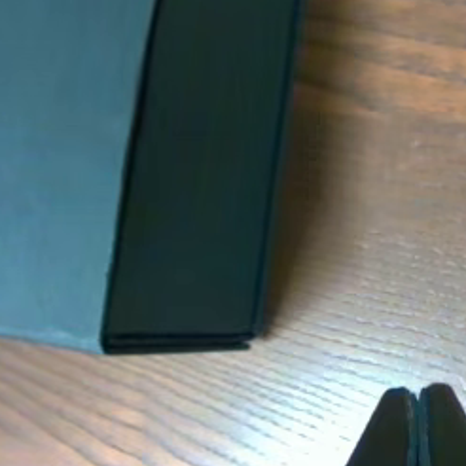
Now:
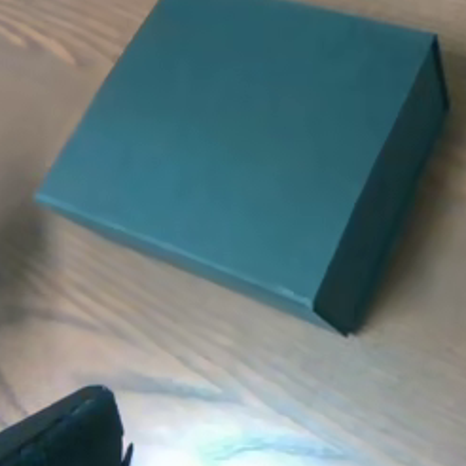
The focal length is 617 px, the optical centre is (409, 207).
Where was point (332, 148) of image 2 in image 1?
[129, 104]
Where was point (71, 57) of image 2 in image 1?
out of view
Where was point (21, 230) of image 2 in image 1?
out of view
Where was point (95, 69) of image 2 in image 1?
out of view
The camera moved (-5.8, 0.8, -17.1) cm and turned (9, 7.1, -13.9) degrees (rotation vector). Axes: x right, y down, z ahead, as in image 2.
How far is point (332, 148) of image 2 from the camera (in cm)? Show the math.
In image 1: (129, 104)
Lens distortion: small
Without the rotation = (129, 104) rotated by (-9, -7.1, 13.9) degrees = (63, 122)
Disparity in x = 63 - 332 = -269 px
Pixels from centre = 63 - 409 = -346 px
Depth = (focal length * move right - pixels from centre * move ahead) / disparity = (617 * (-5.8) - (-346) * (-17.1)) / (-269) = (-3578.6 - 5916.6) / (-269) = -9495.2 / (-269) = 35.3 cm
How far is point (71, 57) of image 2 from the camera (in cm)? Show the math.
In image 1: out of view, so can't triangulate
Depth by eye ≈ 53.6 cm
